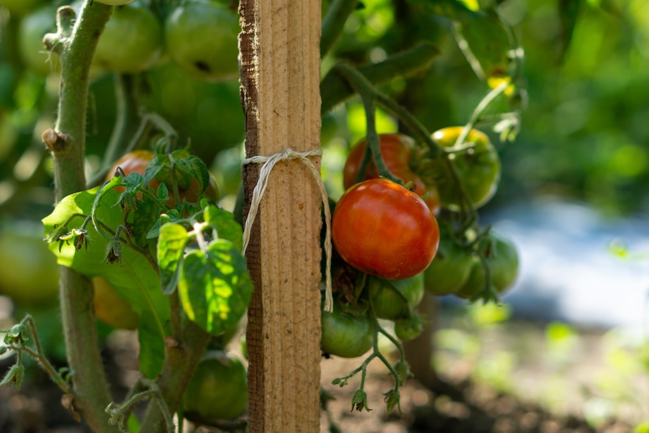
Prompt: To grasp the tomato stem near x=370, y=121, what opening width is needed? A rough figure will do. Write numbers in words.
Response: Seven millimetres.

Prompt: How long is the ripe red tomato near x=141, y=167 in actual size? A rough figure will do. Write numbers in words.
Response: Seventy millimetres.

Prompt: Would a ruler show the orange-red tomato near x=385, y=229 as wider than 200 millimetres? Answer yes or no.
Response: No.

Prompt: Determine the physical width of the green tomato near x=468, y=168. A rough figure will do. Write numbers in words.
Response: Sixty millimetres.

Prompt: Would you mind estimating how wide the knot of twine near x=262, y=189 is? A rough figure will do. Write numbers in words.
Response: Fifty millimetres.

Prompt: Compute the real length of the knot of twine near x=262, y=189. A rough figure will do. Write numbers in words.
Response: Ninety-five millimetres.

